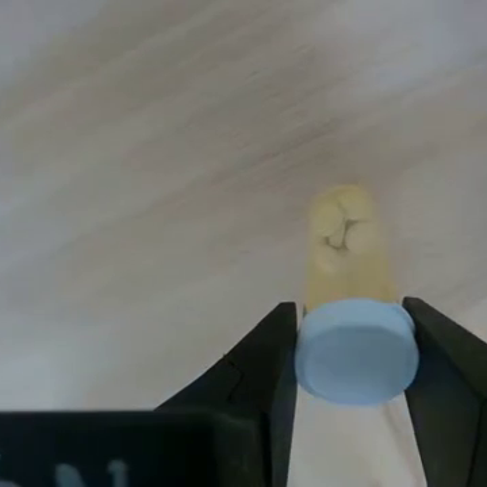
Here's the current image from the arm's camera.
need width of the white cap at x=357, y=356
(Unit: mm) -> 23 mm.
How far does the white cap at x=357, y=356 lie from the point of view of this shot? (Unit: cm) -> 8.5 cm.
